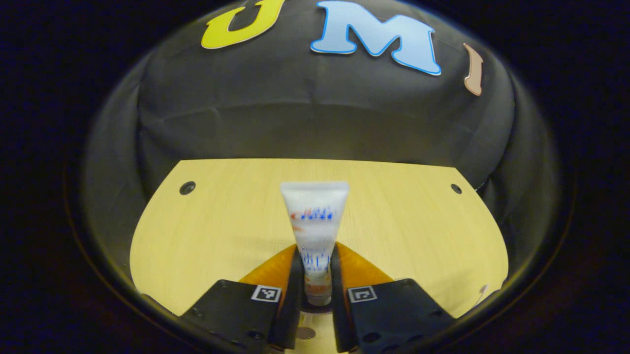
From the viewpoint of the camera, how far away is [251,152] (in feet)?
1.570

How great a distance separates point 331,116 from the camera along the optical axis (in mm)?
416

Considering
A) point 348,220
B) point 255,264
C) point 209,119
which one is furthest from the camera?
point 209,119

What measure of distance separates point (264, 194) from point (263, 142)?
20.7 centimetres

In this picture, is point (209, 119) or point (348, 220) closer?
point (348, 220)

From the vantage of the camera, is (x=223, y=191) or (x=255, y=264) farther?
(x=223, y=191)

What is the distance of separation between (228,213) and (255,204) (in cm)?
6.6

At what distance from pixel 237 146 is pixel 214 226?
12.49 inches

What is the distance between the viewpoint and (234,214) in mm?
292

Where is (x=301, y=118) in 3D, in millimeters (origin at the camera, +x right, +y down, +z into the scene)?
(-38, -196, 420)

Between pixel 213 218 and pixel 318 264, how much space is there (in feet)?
0.921

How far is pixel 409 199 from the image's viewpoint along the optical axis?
0.361m

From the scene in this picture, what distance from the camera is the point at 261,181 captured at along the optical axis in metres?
0.388

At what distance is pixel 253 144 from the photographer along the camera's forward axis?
463mm

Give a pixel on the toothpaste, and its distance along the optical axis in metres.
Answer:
(315, 221), 0.086 metres

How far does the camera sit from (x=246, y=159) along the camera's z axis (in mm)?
474

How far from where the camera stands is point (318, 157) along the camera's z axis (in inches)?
19.22

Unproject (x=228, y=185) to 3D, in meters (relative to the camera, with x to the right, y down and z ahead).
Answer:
(-0.231, 0.020, 0.368)
